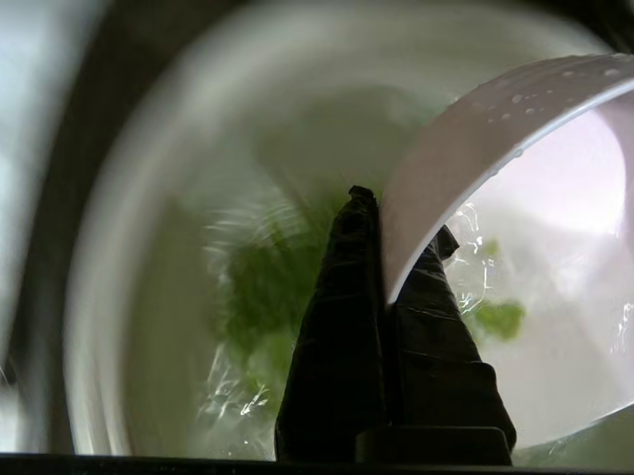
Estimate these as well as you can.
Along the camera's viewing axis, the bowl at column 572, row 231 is 0.16 m out.
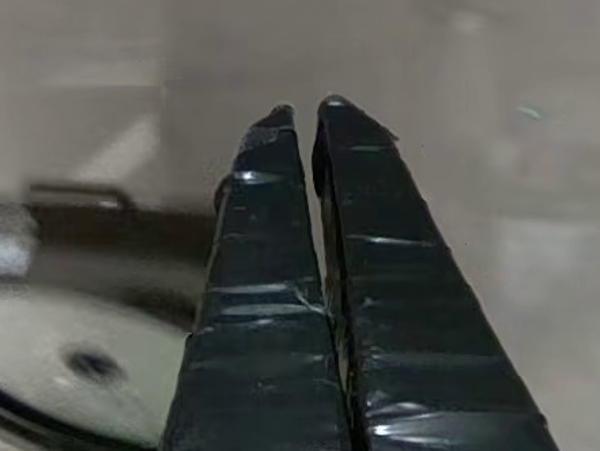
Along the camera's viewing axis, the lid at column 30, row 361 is 0.51 m out.
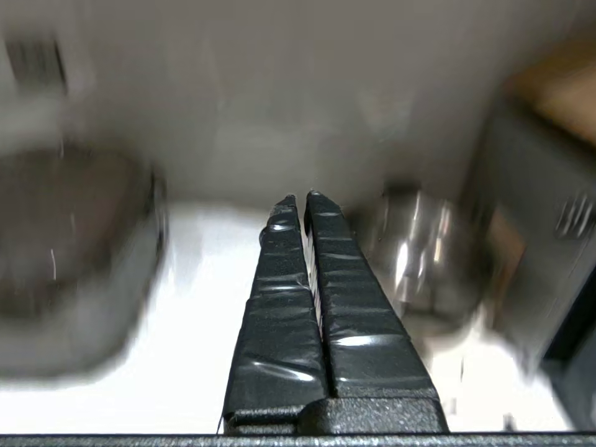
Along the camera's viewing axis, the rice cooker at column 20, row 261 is 0.38 m out.
